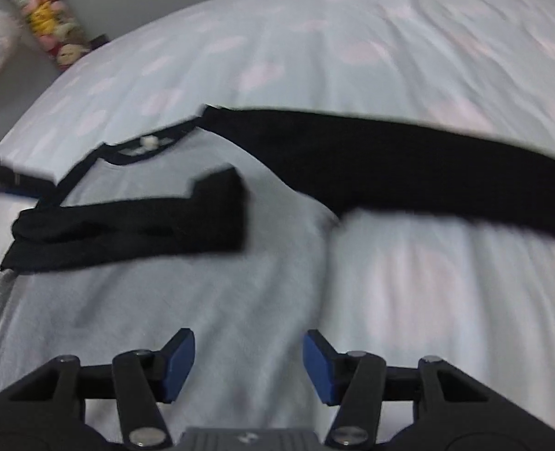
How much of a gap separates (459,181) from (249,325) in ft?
0.64

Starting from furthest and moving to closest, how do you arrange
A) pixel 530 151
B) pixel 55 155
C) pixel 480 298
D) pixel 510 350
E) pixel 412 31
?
pixel 55 155
pixel 412 31
pixel 530 151
pixel 480 298
pixel 510 350

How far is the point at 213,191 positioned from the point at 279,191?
0.187 feet

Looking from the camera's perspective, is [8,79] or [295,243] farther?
[8,79]

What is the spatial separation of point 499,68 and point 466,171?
0.21 metres

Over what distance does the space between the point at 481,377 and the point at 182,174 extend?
312 millimetres

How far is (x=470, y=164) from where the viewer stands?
25.2 centimetres

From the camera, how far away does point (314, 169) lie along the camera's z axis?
11.40 inches

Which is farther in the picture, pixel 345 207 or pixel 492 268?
pixel 345 207

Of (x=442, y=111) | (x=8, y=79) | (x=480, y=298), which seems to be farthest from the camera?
(x=8, y=79)

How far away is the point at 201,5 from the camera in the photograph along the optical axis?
0.91 meters

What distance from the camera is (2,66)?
125.1cm

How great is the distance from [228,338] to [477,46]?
471 mm

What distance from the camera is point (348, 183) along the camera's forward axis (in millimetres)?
270

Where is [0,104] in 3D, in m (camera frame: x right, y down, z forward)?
(-1.506, -0.722, 1.364)

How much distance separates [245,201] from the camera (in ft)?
0.95

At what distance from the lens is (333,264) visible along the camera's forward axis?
0.24 m

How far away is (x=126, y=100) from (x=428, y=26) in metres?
0.51

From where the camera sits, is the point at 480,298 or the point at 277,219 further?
the point at 277,219

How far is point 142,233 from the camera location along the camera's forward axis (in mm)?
299

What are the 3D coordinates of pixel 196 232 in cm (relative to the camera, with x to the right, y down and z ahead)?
(-6.6, 0.5, 27.6)

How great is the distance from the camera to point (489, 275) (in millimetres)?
198

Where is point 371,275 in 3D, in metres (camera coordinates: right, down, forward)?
(0.063, 0.033, 0.224)
